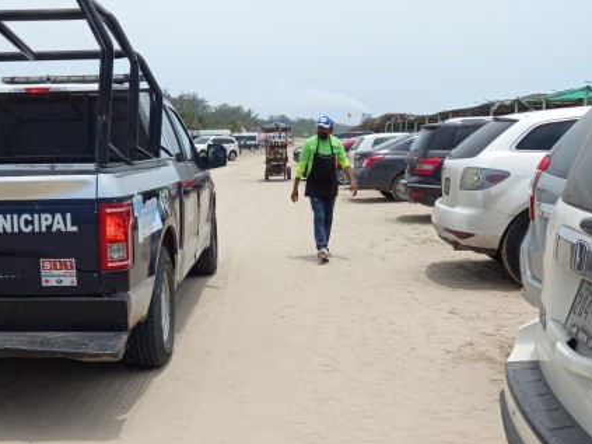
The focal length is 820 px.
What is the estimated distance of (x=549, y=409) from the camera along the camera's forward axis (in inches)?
110

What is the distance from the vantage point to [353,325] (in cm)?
704

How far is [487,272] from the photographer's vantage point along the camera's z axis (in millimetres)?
9701

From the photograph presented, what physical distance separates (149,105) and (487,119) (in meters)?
5.91

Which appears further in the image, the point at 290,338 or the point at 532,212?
the point at 290,338

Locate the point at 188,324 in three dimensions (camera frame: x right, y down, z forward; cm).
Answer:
(-92, 87, 693)

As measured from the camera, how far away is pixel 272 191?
932 inches

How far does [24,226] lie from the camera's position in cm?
435

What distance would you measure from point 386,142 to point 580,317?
19794mm

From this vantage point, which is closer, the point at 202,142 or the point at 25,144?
the point at 25,144

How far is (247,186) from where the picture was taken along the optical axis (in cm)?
2563

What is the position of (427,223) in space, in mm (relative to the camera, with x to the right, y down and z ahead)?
(2321, 42, 14945)

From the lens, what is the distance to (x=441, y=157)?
13.2 meters

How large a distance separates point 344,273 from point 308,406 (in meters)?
4.60

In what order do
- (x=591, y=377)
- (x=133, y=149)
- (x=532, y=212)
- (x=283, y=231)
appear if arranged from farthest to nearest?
(x=283, y=231) > (x=133, y=149) > (x=532, y=212) > (x=591, y=377)

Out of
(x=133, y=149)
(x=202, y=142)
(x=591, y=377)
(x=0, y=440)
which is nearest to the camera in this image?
(x=591, y=377)

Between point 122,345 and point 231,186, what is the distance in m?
21.3

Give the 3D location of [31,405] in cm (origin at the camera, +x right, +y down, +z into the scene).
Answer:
(-162, 112, 484)

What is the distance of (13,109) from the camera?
653 cm

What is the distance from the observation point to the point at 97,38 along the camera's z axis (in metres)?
4.63

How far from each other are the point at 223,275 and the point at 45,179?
5.08 meters

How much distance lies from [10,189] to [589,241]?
297cm
